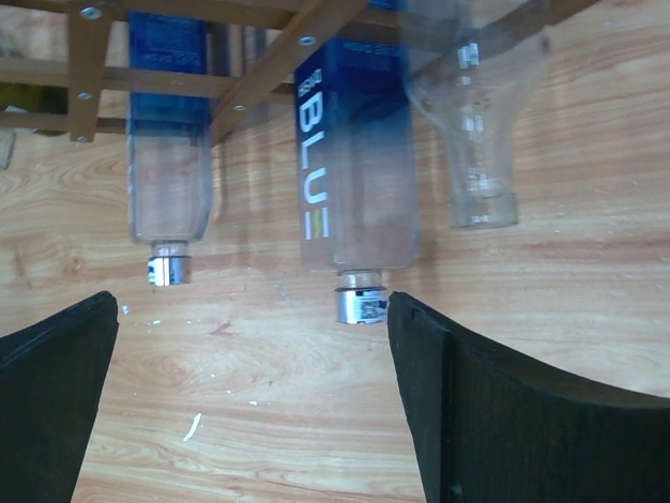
1. Looking at the image, how far left or right of the fingertips is the rack near 322,16, in centimetres?
right 3.0 cm
2. Looking at the image, how far left or right of the fingertips is the bottle near 354,120, in centimetres?
right 5.8 cm
3. how much further forward from fingertips to the rack near 322,16
Give it in centimetres.
approx. 13.8 cm
4. Looking at this photo, what's the depth of the bottle near 354,120, in centimetres?
approx. 28.3 cm
